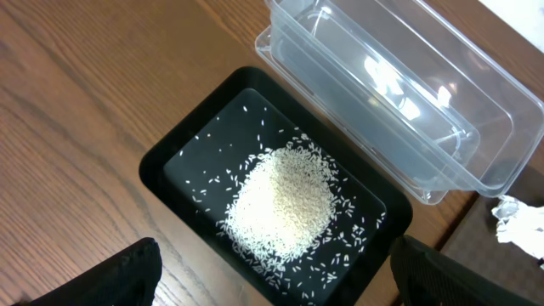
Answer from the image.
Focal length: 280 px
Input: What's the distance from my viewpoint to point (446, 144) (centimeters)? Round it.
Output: 38
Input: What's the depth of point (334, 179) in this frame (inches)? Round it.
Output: 14
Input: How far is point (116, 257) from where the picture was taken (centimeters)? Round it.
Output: 8
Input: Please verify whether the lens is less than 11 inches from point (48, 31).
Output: no
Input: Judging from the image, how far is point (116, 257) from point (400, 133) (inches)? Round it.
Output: 11
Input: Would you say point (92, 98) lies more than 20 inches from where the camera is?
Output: no
